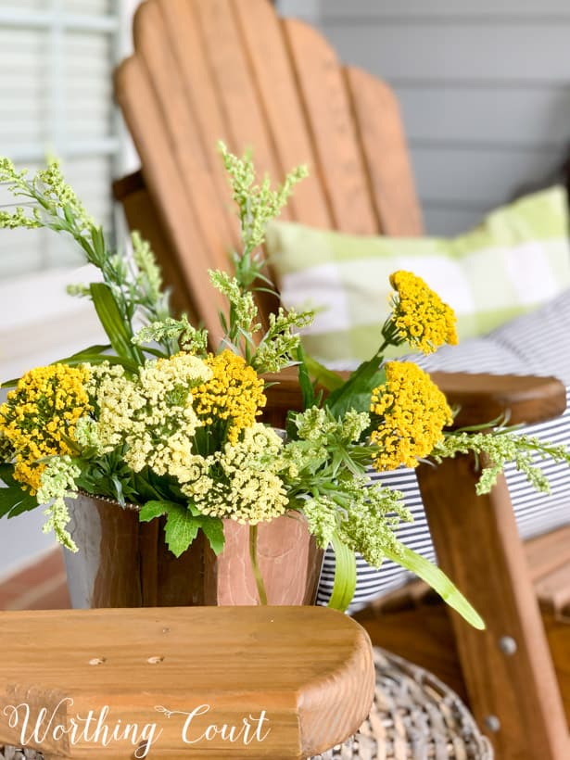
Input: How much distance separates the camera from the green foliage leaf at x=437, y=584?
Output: 1.11 metres
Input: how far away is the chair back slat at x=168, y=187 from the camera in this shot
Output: 2.11 metres
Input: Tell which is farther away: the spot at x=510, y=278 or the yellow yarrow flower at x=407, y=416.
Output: the spot at x=510, y=278
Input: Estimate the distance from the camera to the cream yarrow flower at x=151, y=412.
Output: 1.04 metres
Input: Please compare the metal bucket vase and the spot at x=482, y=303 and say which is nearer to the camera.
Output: the metal bucket vase
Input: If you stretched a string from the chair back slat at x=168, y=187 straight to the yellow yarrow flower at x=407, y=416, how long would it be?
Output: 1.12 metres
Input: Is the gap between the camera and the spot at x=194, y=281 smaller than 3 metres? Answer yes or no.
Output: yes
